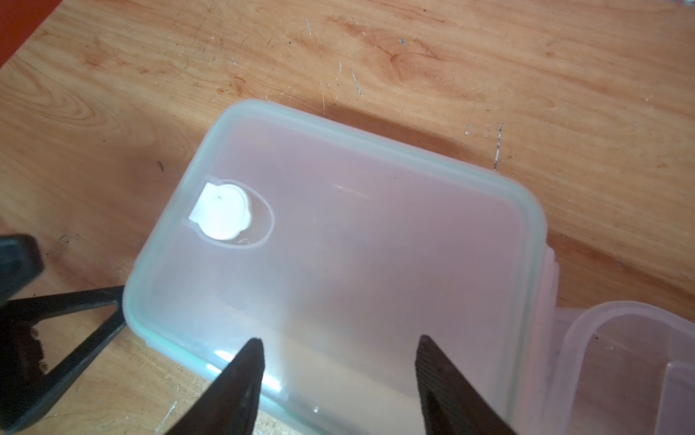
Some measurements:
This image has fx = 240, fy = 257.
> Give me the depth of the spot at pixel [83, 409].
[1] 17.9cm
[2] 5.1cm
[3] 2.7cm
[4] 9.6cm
1
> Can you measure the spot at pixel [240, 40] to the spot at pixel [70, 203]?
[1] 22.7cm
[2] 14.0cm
1
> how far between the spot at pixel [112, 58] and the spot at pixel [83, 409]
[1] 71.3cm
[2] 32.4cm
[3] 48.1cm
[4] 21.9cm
2
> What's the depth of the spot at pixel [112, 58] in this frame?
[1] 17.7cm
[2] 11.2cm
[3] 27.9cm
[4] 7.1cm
3
